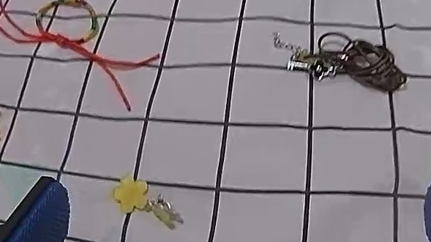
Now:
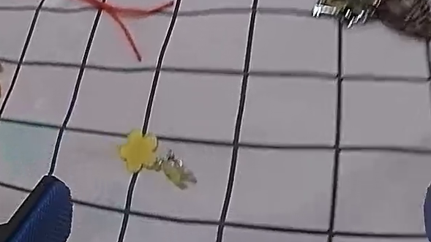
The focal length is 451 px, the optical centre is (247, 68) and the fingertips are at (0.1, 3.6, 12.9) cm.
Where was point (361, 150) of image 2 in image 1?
[329, 194]
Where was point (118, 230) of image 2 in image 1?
out of view
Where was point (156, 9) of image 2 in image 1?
[143, 62]
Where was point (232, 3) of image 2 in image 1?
[213, 57]
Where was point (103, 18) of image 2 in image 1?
[94, 69]
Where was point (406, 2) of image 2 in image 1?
[372, 57]
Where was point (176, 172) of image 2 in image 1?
[166, 213]
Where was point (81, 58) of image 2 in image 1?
[75, 106]
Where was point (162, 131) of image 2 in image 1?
[151, 177]
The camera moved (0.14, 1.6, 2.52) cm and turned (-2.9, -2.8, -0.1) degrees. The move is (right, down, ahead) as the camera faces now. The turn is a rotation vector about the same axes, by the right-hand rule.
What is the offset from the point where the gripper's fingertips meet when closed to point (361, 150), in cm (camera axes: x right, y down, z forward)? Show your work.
In image 1: (329, 194)
Lens distortion: too large to triangulate
Depth ≈ 19.9 cm
Right of the camera ≈ 5.2 cm
Down from the camera ≈ 3.7 cm
From the fingertips = (right, down, depth) - fingertips = (5.2, 3.7, 19.9) - (0.1, 3.6, 12.9) = (5.1, 0.1, 7.0) cm
Between the fingers? no
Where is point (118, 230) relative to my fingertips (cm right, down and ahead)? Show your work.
In image 1: out of view, so can't triangulate
Depth ≈ 19.2 cm
Right of the camera ≈ -5.9 cm
Down from the camera ≈ 7.4 cm
From the fingertips = (right, down, depth) - fingertips = (-5.9, 7.4, 19.2) - (0.1, 3.6, 12.9) = (-6.0, 3.8, 6.3) cm
Between the fingers? no
